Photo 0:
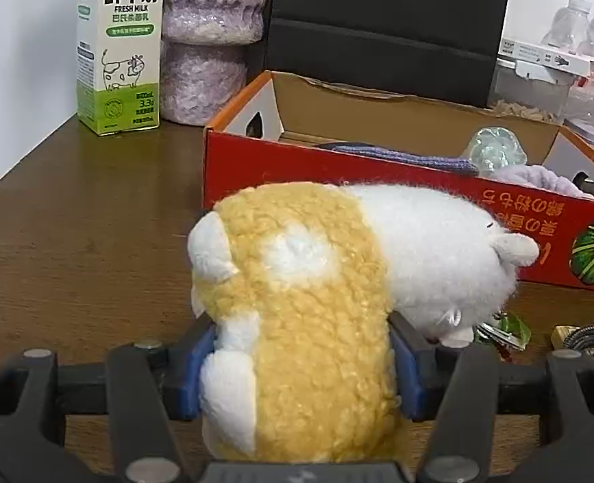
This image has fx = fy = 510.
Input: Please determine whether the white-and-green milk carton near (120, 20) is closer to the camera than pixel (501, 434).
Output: No
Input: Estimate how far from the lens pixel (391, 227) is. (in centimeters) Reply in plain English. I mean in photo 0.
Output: I'd say 15.4 cm.
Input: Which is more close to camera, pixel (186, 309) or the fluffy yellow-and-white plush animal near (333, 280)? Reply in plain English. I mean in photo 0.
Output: That would be the fluffy yellow-and-white plush animal near (333, 280).
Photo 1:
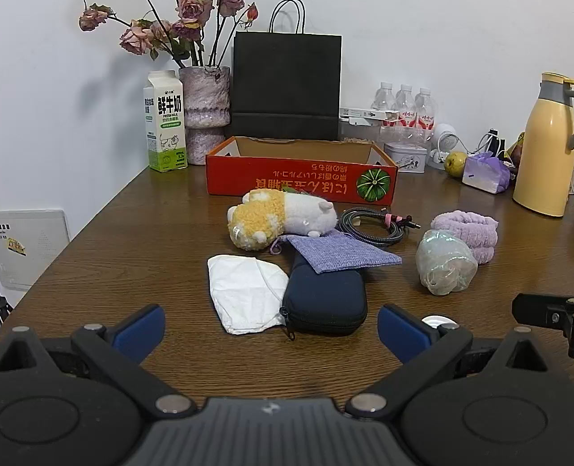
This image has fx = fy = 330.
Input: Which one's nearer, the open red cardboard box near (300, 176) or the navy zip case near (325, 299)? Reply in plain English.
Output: I'd say the navy zip case.
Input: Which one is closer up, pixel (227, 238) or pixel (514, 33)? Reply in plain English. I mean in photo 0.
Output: Pixel (227, 238) sits closer.
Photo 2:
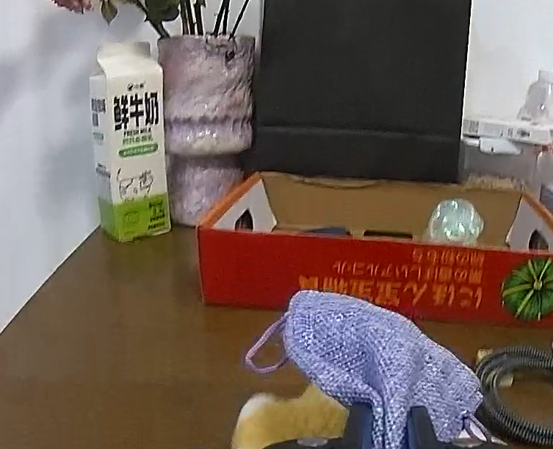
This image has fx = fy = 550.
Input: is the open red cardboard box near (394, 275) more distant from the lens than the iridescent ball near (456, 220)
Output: No
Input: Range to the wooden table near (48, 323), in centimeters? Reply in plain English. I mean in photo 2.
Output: Roughly 45.8 cm.
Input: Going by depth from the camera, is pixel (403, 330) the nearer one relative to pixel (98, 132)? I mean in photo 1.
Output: Yes
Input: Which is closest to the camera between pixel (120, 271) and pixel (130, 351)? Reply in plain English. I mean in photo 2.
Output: It looks like pixel (130, 351) is nearer.
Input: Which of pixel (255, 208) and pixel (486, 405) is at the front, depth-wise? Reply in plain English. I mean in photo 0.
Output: Going with pixel (486, 405).
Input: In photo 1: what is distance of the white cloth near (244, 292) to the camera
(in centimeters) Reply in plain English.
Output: It's 30.2 cm away.
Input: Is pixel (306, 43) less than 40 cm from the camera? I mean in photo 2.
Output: No
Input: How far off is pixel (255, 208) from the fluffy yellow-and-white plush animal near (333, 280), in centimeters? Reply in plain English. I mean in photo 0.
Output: Best guess: 3.0 cm.
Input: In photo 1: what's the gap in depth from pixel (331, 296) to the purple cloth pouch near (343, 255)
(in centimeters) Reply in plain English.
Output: The purple cloth pouch near (343, 255) sits 4.8 cm further back.
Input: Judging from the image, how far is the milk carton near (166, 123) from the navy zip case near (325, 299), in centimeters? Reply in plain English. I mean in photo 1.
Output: Just about 59.5 cm.
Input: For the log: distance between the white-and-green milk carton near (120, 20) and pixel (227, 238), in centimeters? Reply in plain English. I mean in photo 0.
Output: 40.3 cm
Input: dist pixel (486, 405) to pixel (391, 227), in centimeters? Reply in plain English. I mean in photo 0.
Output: Around 8.1 cm.
